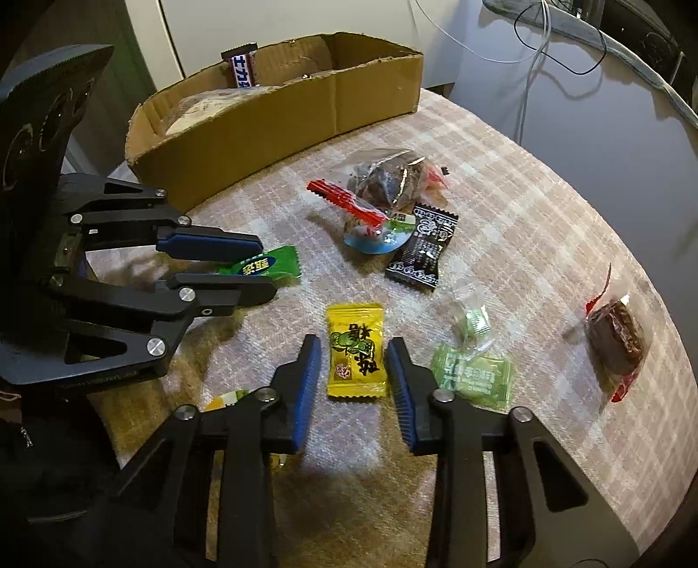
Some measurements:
I'm trying to tell which is farther from the camera, the green packet at (279, 263) or the yellow packet at (357, 371).
the green packet
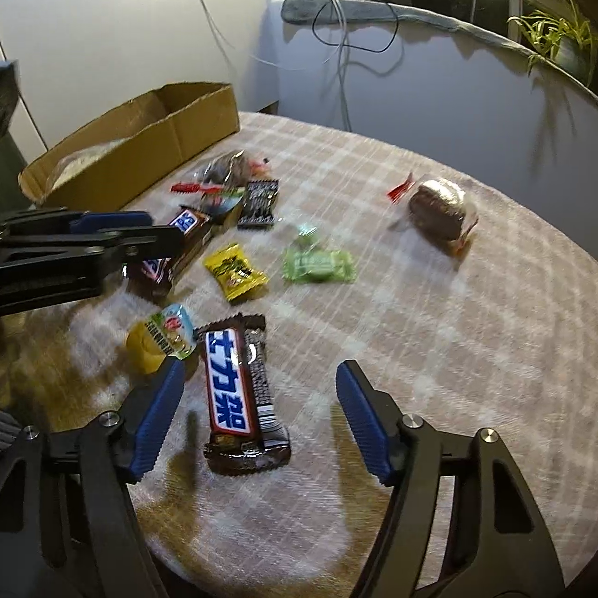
I'm trying to tell which is farther from the camera, the green packet at (303, 266) or the dark packet at (249, 439).
the green packet
